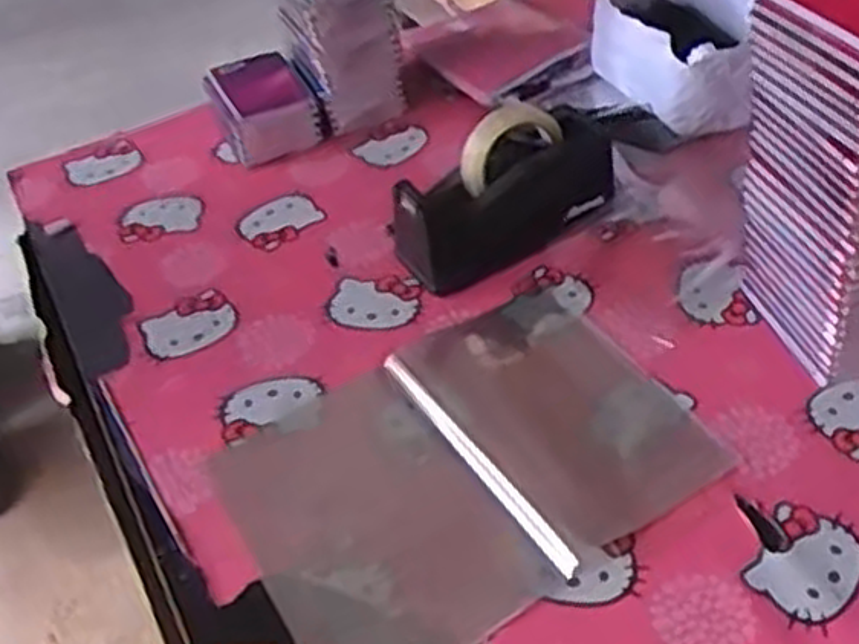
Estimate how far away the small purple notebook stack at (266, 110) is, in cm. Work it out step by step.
Endpoints: (247, 57), (291, 155)
Real size ~ 11.7 cm
Size in pixels = sqrt((291 - 247)**2 + (155 - 57)**2) = 107 px
Focal length ~ 1050 px
Depth = focal length * real size / size in pixels = 1050 * 11.7 / 107 = 114.8 cm
